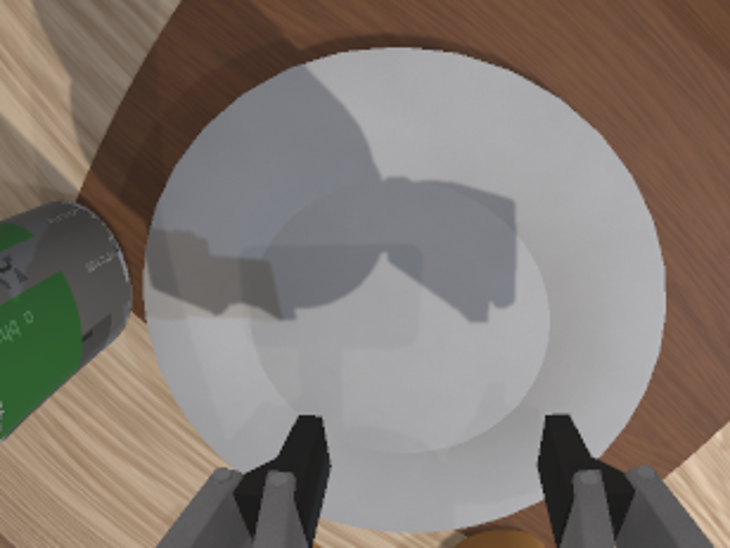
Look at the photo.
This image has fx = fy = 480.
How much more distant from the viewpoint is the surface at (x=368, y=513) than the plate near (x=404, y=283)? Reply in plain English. With the plate near (x=404, y=283) set to zero depth, the surface at (x=368, y=513) sits at 33 mm.
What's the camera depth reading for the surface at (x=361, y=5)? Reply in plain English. The z-distance from the camera to the surface at (x=361, y=5) is 153 mm.
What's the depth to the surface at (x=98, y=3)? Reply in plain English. In this image, the depth of the surface at (x=98, y=3) is roughly 165 mm.
